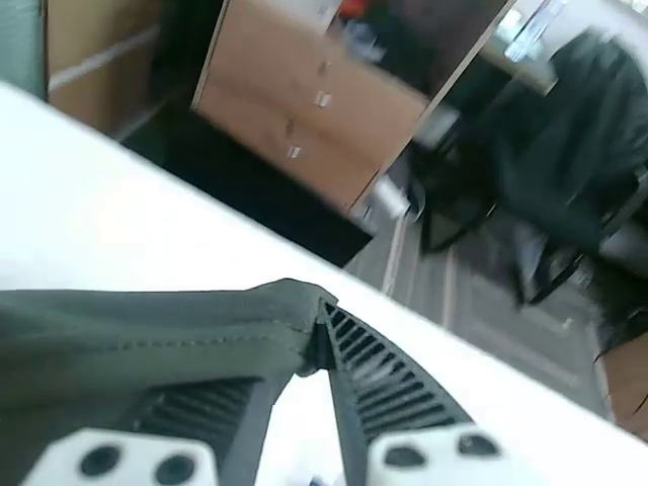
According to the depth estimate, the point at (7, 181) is 1 ft from the camera.
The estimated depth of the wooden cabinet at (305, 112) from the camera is 4 ft.
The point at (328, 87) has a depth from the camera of 4 ft.
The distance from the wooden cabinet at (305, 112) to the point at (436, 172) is 3 ft.
